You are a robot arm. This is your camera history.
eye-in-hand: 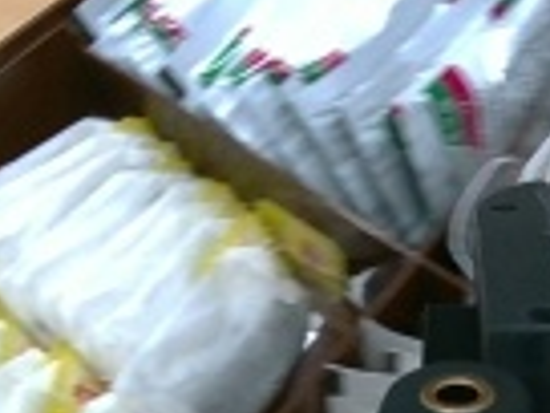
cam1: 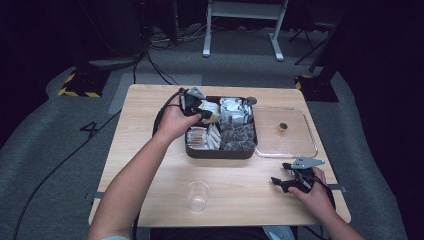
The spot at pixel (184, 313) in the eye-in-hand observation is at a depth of 240 millimetres.
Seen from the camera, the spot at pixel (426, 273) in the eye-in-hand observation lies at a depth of 218 millimetres.
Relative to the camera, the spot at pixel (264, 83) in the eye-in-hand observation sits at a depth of 254 millimetres.
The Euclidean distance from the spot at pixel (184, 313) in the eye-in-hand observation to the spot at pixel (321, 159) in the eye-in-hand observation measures 57 millimetres.
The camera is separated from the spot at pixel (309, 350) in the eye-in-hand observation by 243 millimetres.
